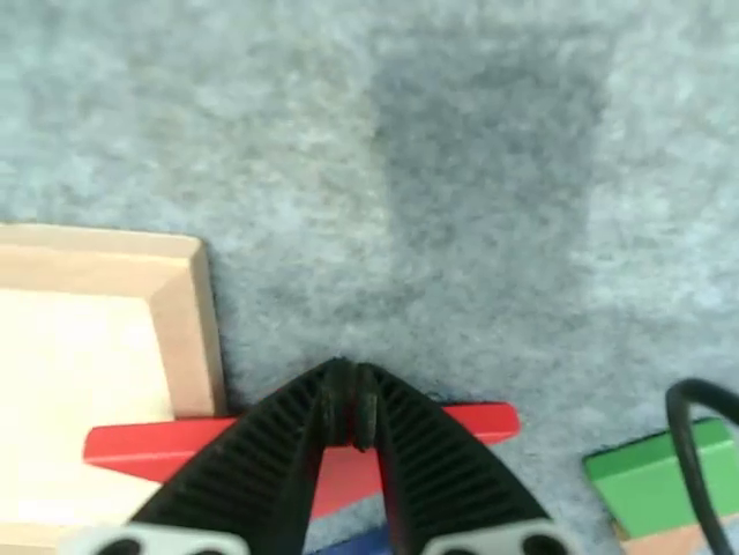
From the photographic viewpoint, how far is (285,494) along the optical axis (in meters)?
0.084

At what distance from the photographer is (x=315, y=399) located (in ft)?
0.344

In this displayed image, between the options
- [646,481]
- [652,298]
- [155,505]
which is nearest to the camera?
[155,505]

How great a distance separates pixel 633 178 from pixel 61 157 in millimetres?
101

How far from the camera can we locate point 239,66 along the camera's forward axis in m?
0.083

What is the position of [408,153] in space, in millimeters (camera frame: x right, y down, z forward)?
(4, -22, 91)

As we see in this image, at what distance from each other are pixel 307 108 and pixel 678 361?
99 mm

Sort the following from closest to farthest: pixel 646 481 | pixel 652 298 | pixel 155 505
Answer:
1. pixel 155 505
2. pixel 652 298
3. pixel 646 481

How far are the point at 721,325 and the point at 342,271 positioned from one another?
8.3 centimetres

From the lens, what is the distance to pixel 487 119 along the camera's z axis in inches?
3.43

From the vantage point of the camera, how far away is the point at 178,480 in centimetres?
8.5

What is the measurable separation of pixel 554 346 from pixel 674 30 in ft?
0.216

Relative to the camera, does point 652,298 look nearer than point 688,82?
No

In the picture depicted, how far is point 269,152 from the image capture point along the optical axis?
0.299 feet

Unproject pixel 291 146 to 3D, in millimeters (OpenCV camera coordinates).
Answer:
(-16, -23, 90)

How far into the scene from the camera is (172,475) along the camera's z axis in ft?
0.280

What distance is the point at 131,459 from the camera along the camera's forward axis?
113 millimetres

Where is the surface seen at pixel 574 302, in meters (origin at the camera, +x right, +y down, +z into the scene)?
(0.040, 0.005, 0.110)

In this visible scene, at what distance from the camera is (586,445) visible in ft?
0.457

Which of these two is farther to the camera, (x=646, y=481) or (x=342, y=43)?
(x=646, y=481)

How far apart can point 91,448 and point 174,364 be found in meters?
0.029

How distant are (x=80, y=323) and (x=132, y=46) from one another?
2.40 inches

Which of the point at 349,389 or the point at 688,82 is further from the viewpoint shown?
the point at 349,389
